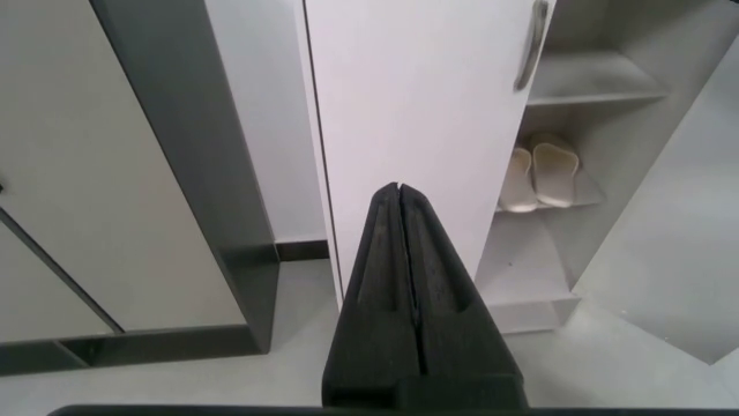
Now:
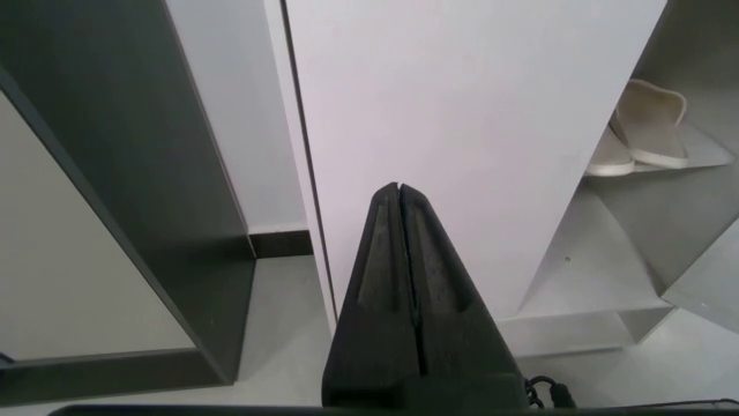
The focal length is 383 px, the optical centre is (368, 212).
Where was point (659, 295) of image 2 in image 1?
[570, 290]
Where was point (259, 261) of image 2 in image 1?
[282, 264]
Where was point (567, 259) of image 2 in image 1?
[510, 264]
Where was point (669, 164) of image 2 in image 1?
[558, 204]
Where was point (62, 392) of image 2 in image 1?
[145, 357]
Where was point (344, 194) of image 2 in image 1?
[351, 227]
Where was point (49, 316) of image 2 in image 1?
[158, 299]
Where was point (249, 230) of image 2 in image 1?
[276, 240]
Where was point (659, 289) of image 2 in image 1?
[570, 286]
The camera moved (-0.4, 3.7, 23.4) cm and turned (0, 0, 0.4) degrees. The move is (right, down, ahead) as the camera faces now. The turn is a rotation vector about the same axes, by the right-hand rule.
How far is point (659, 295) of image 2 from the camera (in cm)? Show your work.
Same point in image 1: (570, 290)
Lens distortion: small
With the camera's turn undone = (570, 290) rotated by (0, 0, -0.4) degrees = (571, 289)
Disparity in x = 571 − 659 = -88 px
Pixels from centre = 571 − 368 = 203 px
Depth = (focal length × move right − pixels from centre × move ahead) / disparity = (383 × (-0.4) − 203 × 23.4) / (-88) = (-153.2 − 4750.2) / (-88) = -4903.4 / (-88) = 55.7 cm
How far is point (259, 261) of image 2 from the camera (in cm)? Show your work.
Same point in image 1: (282, 264)
Lens distortion: small
With the camera's turn undone = (282, 264) rotated by (0, 0, -0.4) degrees = (282, 265)
Disparity in x = 282 − 259 = 23 px
Pixels from centre = 282 − 368 = -86 px
Depth = (focal length × move right − pixels from centre × move ahead) / disparity = (383 × (-0.4) − (-86) × 23.4) / 23 = (-153.2 − (-2012.4)) / 23 = 1859.2 / 23 = 80.8 cm
